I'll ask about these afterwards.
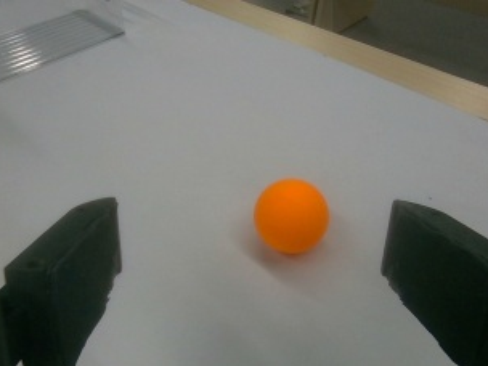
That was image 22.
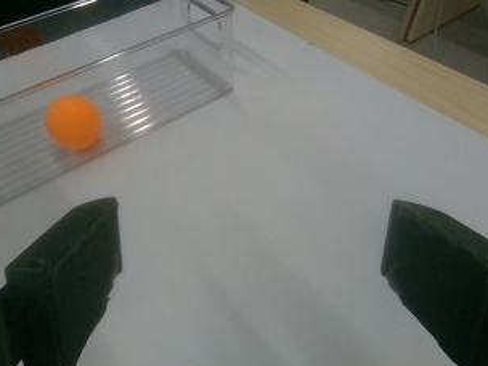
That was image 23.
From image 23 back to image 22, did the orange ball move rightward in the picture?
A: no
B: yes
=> B: yes
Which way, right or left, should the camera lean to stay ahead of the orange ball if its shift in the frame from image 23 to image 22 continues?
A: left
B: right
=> B: right
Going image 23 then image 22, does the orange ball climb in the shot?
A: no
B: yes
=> A: no
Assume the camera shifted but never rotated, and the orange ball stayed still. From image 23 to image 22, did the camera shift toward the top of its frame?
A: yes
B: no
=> A: yes
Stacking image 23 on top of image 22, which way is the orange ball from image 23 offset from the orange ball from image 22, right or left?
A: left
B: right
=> A: left
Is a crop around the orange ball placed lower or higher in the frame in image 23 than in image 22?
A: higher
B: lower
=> A: higher
